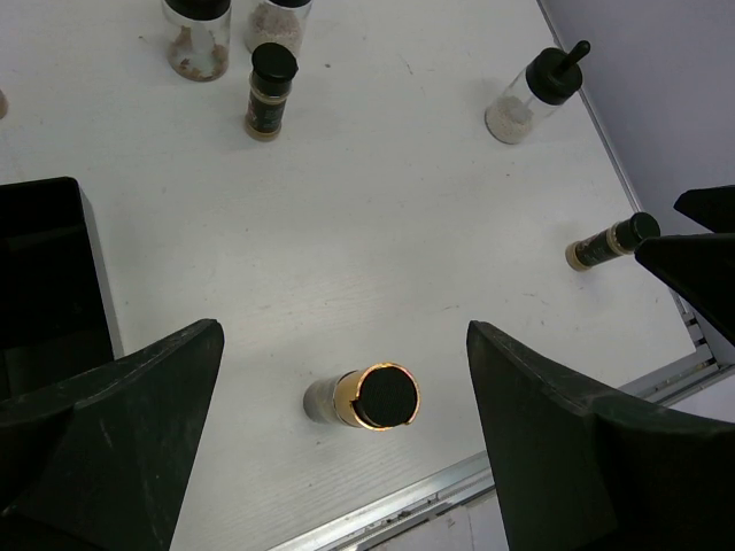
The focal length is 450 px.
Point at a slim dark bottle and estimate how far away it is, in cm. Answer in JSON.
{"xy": [624, 235], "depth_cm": 49.8}
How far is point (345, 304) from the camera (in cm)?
47.4
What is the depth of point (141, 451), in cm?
9.8
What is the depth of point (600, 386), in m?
0.090
